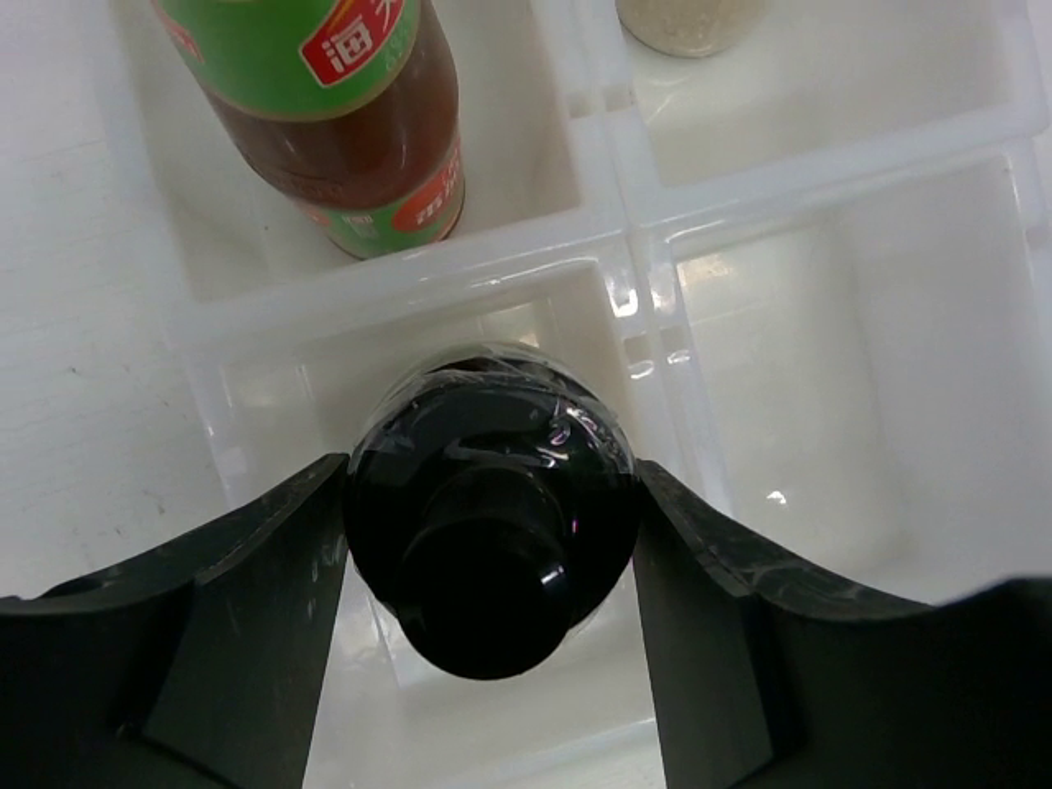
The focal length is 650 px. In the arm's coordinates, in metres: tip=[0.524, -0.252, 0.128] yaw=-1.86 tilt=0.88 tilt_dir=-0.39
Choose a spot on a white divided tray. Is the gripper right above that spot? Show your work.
White divided tray: at (776, 242)
Where the gripper would land: (490, 473)
Error right in the image ≈ 0.119 m
Error up in the image ≈ 0.077 m
Image right, in the arm's axes = (cos(yaw), sin(yaw)) = (cos(-1.86), sin(-1.86)) = (-0.285, -0.958)
Image up, in the arm's axes = (-sin(yaw), cos(yaw)) = (0.958, -0.285)
Move = error right × image right + error up × image up = 0.119 × (-0.285, -0.958) + 0.077 × (0.958, -0.285) = (0.040, -0.136) m
Goal = tip + move = (0.524, -0.252) + (0.040, -0.136) = (0.564, -0.388) m
Distance to move = √(0.040² + (-0.136)²) = 0.142 m
Lined up (within 0.02 m)? 0.142 ≥ 0.02, so no
